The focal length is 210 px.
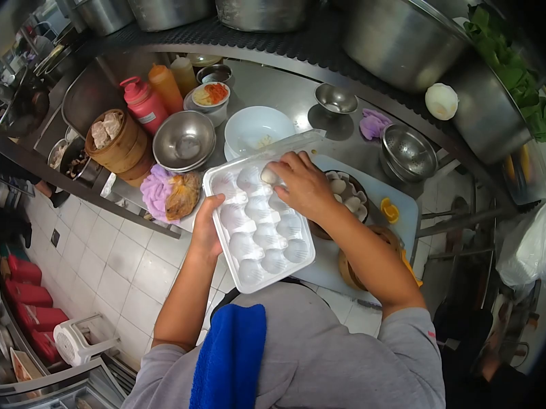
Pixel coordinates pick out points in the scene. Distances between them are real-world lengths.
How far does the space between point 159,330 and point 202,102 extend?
575 mm

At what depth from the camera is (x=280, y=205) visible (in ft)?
1.371

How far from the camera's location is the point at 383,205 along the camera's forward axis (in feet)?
1.796

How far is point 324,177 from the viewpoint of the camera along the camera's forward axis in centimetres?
34.8

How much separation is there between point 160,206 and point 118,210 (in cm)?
30.2

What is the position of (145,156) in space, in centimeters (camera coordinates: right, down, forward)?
(-33.3, -12.9, 47.0)

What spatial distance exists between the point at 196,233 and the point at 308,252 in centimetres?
21.9

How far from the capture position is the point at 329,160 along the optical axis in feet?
1.964

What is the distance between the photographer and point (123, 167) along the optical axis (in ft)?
1.414

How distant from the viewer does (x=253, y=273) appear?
38.3 centimetres

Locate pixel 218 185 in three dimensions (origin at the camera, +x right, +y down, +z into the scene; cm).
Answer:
(-9.9, -3.5, 37.2)

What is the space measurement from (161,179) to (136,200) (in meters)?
0.119

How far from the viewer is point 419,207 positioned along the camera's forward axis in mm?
587

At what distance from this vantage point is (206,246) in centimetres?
33.0

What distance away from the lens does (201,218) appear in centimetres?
31.1

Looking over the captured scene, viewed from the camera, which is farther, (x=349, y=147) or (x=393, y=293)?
(x=349, y=147)

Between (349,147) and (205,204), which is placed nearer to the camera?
(205,204)

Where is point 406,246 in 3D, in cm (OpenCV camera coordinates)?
(39.4, 12.0, 51.6)

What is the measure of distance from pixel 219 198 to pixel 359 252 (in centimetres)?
23.3

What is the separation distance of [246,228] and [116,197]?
0.850 m
